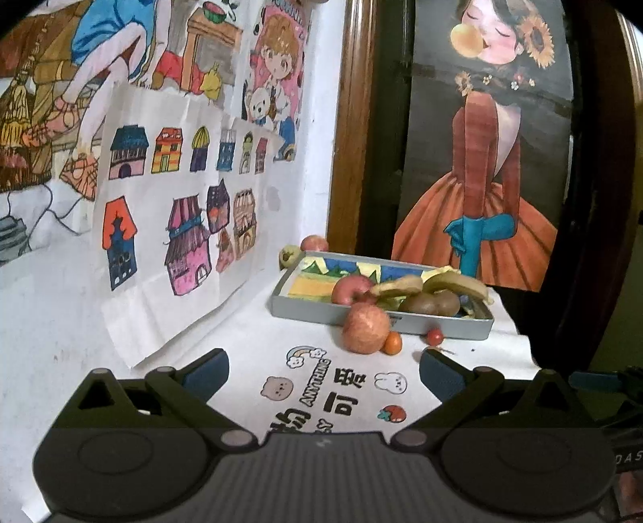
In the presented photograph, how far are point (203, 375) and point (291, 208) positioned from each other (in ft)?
1.954

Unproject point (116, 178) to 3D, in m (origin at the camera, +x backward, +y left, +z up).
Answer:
(-0.201, 0.178, 0.086)

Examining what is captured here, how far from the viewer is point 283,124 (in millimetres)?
525

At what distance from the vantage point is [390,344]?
1.238ft

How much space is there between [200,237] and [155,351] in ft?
0.483

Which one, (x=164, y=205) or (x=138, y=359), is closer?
(x=138, y=359)

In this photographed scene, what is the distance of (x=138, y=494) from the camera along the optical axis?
0.112 ft

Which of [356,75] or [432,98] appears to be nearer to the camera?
[356,75]

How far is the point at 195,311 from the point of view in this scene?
34.3cm

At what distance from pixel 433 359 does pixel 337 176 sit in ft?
2.116

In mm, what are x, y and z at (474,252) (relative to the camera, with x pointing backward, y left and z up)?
(-902, -505, 86)

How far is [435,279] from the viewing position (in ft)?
1.678

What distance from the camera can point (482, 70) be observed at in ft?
2.235

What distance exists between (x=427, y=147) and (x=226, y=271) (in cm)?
73.4

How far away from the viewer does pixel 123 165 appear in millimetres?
204

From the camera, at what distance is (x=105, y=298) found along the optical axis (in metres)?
0.214

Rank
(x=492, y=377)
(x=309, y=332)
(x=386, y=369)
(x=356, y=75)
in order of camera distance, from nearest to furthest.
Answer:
(x=492, y=377) → (x=386, y=369) → (x=309, y=332) → (x=356, y=75)

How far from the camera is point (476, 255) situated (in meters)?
0.905

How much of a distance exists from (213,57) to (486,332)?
0.550m

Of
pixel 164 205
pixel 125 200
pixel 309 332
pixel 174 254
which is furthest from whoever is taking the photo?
pixel 309 332

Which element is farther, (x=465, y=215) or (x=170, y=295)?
(x=465, y=215)

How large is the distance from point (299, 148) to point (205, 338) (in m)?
0.471

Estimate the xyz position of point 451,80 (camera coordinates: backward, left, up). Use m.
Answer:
(-0.721, -0.404, 0.623)
